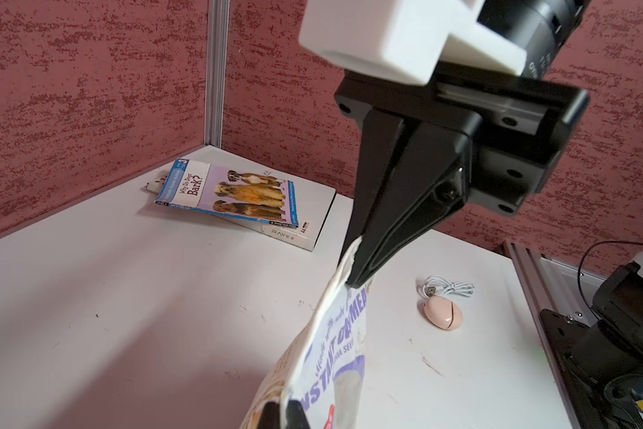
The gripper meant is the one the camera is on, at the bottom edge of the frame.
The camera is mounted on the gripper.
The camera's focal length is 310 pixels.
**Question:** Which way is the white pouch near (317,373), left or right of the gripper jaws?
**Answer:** right

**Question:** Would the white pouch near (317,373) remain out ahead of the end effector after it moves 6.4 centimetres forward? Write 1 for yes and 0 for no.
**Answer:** 0

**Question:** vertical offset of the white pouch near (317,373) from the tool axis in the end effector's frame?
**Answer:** 2.2 centimetres down

